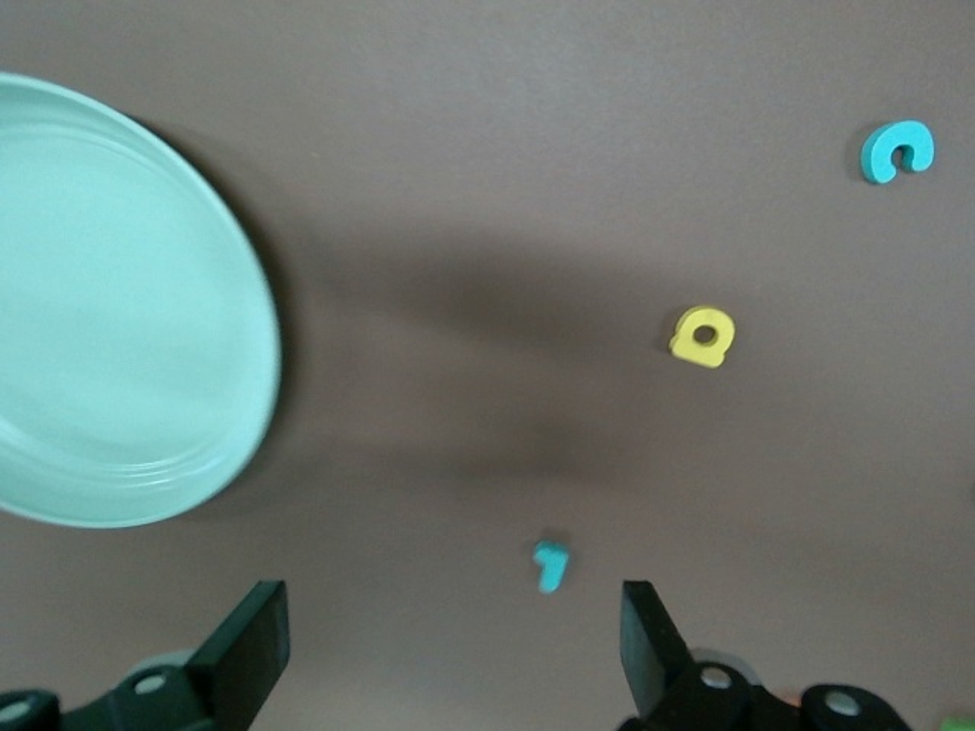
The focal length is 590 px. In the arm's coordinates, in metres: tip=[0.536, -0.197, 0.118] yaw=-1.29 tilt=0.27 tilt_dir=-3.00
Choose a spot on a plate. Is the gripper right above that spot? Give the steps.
Plate: at (140, 372)
Where the gripper would land: (480, 407)
Error right in the image ≈ -0.160 m
Error up in the image ≈ 0.021 m
Image right, in the arm's axes = (cos(yaw), sin(yaw)) = (cos(-1.29), sin(-1.29)) = (0.277, -0.961)
Image up, in the arm's axes = (-sin(yaw), cos(yaw)) = (0.961, 0.277)
Move = error right × image right + error up × image up = -0.160 × (0.277, -0.961) + 0.021 × (0.961, 0.277) = (-0.024, 0.160) m
New position = tip + move = (0.536, -0.197) + (-0.024, 0.160) = (0.512, -0.037) m
Length of the move = √((-0.024)² + 0.160²) = 0.162 m
Lined up (within 0.02 m)? 0.162 ≥ 0.02, so no
